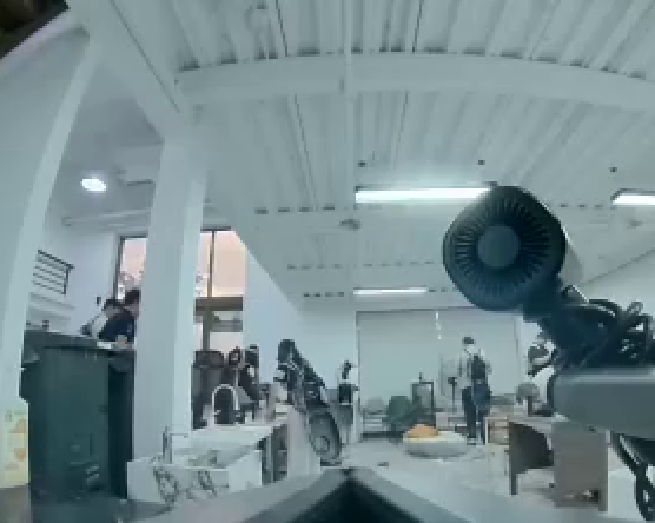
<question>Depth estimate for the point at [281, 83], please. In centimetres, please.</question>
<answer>It's about 187.7 centimetres away.</answer>
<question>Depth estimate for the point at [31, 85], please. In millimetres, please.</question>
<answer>1303 millimetres from the camera.</answer>
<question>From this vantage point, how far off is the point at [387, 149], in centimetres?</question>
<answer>Around 275.6 centimetres.</answer>
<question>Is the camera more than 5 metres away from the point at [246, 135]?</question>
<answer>no</answer>
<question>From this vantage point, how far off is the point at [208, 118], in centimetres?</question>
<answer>About 233.0 centimetres.</answer>
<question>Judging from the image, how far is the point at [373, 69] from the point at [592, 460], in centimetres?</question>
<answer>About 305.4 centimetres, straight-line.</answer>
